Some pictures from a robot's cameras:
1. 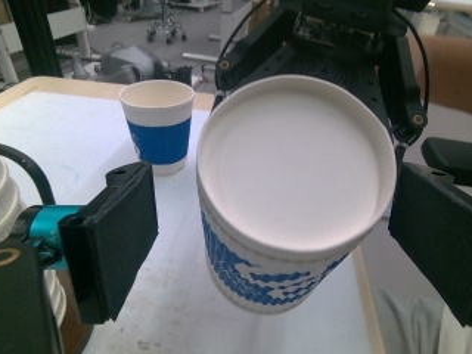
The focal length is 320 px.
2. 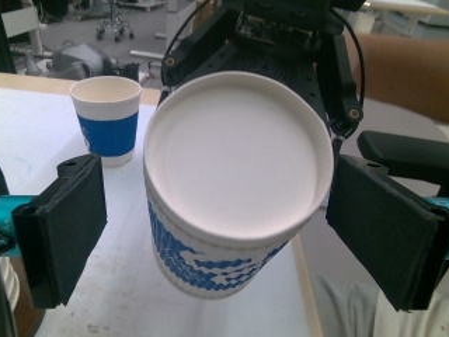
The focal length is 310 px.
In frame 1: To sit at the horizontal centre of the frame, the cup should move right.
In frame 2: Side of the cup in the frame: left.
